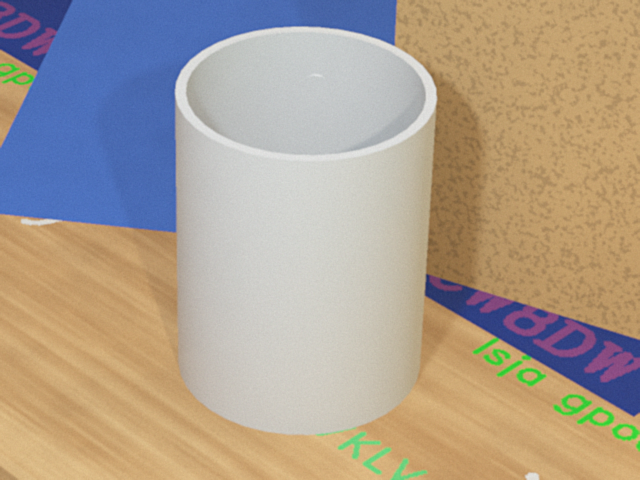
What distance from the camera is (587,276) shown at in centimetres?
75.3

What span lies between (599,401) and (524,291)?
5.5cm

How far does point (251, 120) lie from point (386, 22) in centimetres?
20.5

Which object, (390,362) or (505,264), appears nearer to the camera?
(390,362)

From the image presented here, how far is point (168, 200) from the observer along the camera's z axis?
81.6cm

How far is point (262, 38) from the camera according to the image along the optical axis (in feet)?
2.347

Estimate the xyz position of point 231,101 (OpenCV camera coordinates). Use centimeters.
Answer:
(-2.7, -4.2, 72.1)

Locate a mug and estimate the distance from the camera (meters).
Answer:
[302, 229], 0.670 meters

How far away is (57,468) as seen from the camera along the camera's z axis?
2.285 feet

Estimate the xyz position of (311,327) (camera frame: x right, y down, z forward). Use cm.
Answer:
(-0.2, 2.6, 68.9)

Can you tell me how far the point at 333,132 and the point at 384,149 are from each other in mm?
75

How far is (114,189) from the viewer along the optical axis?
32.30 inches

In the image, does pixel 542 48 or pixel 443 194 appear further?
pixel 443 194

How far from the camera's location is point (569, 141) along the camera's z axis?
2.396 feet

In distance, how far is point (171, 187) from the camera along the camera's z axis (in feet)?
2.698

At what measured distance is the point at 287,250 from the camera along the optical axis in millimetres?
674

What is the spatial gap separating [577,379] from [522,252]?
0.048m
